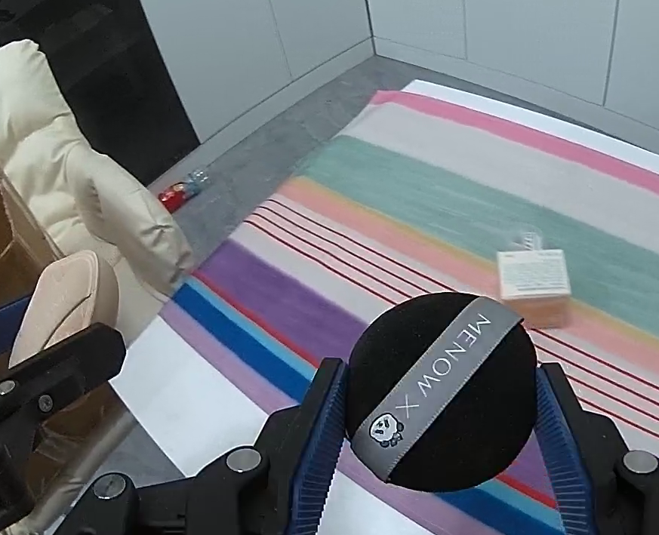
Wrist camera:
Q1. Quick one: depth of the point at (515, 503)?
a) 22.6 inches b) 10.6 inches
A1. b) 10.6 inches

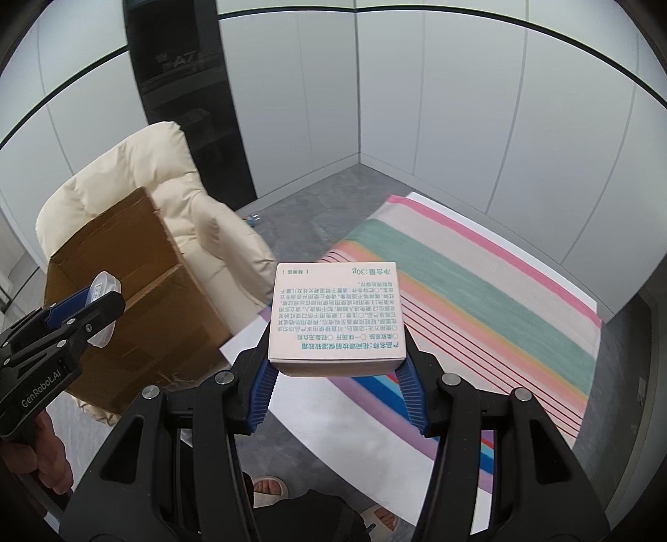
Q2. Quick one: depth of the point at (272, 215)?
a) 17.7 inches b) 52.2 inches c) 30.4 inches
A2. b) 52.2 inches

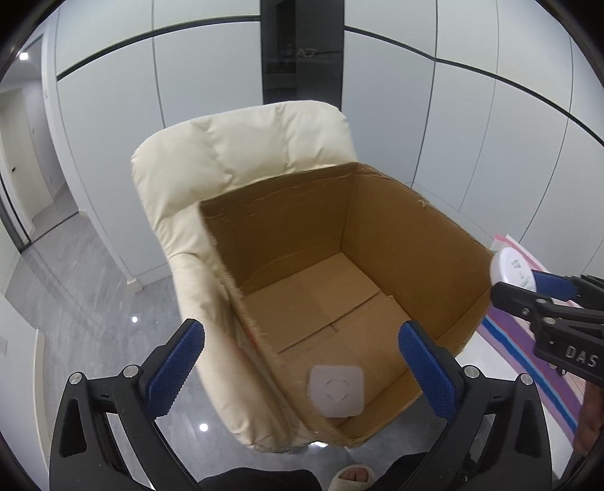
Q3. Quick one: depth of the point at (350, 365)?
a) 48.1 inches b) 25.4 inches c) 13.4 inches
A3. c) 13.4 inches

